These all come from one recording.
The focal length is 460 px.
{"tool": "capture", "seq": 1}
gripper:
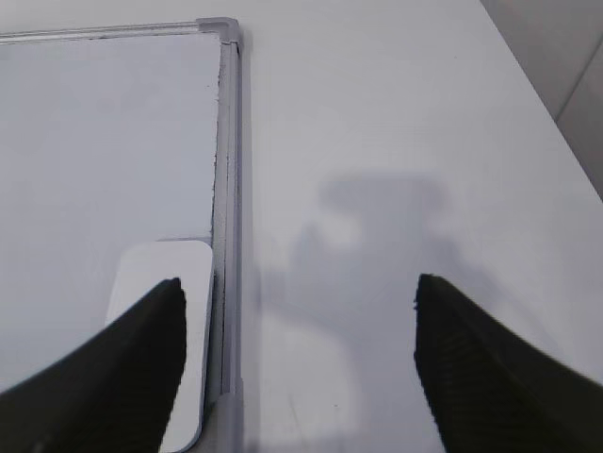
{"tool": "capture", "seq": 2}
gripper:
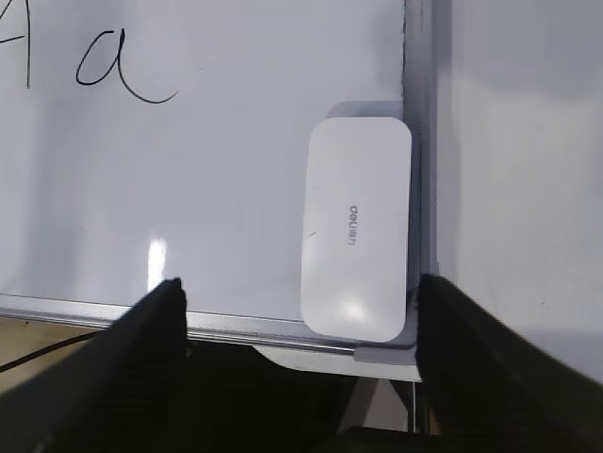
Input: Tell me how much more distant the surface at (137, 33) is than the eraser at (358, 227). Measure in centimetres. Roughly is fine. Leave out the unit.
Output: 10
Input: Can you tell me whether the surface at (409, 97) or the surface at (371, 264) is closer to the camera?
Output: surface at (371, 264)
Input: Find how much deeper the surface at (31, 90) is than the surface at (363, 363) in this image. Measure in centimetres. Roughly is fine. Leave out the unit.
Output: 9
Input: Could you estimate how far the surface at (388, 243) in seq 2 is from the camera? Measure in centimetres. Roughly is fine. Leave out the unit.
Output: 26
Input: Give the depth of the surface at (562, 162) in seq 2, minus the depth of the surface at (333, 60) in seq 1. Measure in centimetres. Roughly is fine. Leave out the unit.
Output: -21
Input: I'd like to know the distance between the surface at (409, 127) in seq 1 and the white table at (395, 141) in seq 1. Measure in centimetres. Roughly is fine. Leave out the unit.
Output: 2
